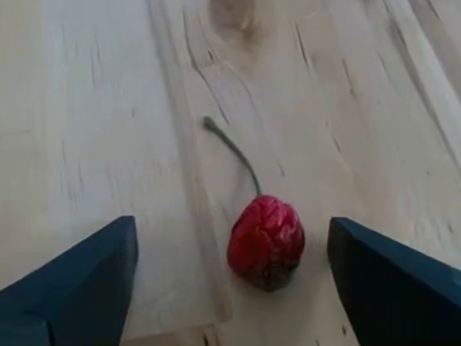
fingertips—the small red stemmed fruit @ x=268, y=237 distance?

1.4 centimeters

